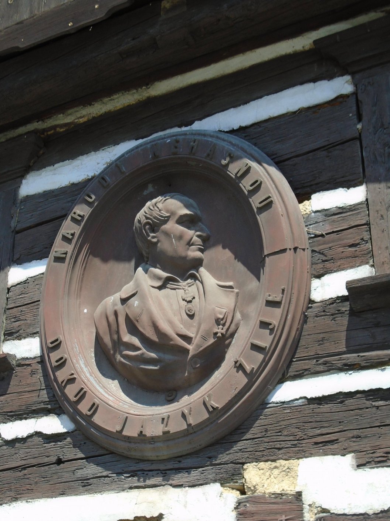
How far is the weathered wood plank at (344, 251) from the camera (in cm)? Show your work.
Edges: (311, 258), (370, 244)
Physical span: about 28.3 cm
Apparent span = sqrt((370 - 311)^2 + (258 - 244)^2) = 61 px
Focal length: about 790 px
Distance = focal length * physical span / apparent span = 790 * 28.3 / 61 = 366.5 cm
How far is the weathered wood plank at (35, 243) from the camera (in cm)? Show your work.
Edges: (13, 262), (64, 218)
Physical span: about 39.3 cm
Apparent span = sqrt((64 - 13)^2 + (262 - 218)^2) = 67 px
Distance = focal length * physical span / apparent span = 790 * 39.3 / 67 = 463.4 cm
